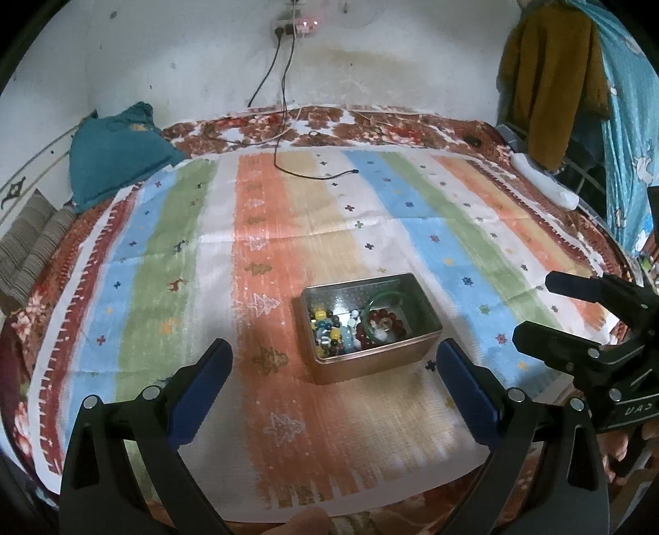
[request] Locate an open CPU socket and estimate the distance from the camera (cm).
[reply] This photo doesn't show any open CPU socket.
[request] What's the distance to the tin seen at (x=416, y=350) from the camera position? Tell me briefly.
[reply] Its depth is about 25.9cm.
